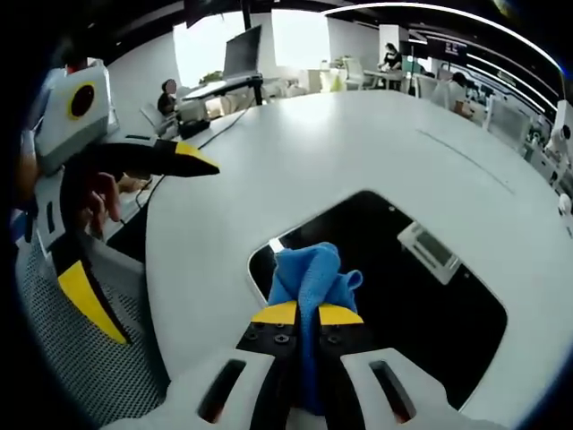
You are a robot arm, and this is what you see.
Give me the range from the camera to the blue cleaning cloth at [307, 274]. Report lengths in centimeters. around 11.3 centimeters
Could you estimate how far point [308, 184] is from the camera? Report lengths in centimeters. around 22.6 centimeters
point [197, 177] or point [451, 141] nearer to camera point [197, 177]
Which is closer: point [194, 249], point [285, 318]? point [285, 318]
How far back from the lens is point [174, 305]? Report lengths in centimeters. around 13.2 centimeters
